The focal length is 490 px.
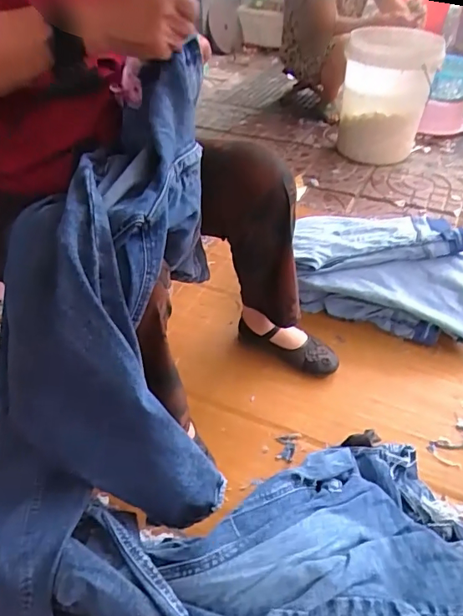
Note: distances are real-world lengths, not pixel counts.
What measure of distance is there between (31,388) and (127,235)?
0.716ft

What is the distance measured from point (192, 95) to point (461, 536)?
2.476 ft

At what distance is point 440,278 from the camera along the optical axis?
40.10 inches

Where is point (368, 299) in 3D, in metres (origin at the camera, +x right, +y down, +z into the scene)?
(0.286, -0.018, 1.022)

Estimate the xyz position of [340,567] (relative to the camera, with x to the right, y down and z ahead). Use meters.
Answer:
(0.127, 0.303, 0.571)

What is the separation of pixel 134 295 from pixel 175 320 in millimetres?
537

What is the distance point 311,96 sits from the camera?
2111 mm

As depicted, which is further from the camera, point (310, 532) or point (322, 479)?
point (322, 479)

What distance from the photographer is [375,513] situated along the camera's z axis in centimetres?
65.8

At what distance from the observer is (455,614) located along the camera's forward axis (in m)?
0.553

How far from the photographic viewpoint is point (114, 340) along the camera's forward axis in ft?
1.715

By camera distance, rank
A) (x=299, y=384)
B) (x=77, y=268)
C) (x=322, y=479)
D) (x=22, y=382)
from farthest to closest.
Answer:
1. (x=299, y=384)
2. (x=322, y=479)
3. (x=22, y=382)
4. (x=77, y=268)

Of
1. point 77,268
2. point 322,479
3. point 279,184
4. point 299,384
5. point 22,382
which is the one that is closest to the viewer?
point 77,268

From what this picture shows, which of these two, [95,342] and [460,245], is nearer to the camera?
[95,342]

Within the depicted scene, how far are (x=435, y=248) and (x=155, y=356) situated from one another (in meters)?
0.697

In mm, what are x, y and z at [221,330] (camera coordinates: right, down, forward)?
(-23, 48, 1064)

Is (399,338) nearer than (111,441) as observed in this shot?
No

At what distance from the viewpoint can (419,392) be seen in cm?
92.7

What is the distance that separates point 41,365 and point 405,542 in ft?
1.674

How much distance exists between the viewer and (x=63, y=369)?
1.782 ft

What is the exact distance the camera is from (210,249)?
1263 mm

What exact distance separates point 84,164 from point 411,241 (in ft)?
2.318

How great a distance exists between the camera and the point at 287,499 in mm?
611
